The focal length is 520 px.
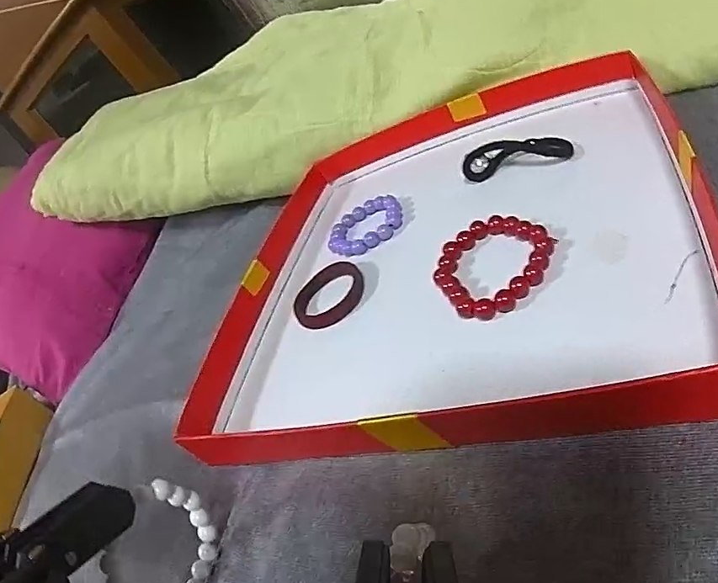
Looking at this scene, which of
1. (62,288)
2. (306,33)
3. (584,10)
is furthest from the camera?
(306,33)

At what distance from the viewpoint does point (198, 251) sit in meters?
0.52

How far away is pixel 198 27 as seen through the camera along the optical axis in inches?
37.68

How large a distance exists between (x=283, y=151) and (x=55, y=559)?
35.6 centimetres

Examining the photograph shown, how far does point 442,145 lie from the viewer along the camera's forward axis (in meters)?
0.37

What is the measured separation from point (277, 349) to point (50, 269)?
1.355 ft

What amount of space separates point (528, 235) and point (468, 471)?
0.12m

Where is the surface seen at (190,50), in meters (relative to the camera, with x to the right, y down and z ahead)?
(-0.343, -0.513, 0.947)

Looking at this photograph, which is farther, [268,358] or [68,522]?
[268,358]

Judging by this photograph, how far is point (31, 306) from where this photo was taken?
0.53 metres

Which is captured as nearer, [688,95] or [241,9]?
[688,95]

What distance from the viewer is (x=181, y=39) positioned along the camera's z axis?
93.2 centimetres

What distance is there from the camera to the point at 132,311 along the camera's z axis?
1.734 ft

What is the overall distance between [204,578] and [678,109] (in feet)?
1.26

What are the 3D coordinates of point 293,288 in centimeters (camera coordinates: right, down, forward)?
(-4.3, -0.3, 34.4)

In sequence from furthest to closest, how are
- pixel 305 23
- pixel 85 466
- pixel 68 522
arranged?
pixel 305 23
pixel 85 466
pixel 68 522

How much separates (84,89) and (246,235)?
76.6 centimetres

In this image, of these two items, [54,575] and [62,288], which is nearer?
[54,575]

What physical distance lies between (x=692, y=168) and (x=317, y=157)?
29.6cm

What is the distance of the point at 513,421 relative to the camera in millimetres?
164

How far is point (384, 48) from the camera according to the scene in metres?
0.41

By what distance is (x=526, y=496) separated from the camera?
6.21 inches

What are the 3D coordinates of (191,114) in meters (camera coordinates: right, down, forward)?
(-0.162, -0.180, 0.471)
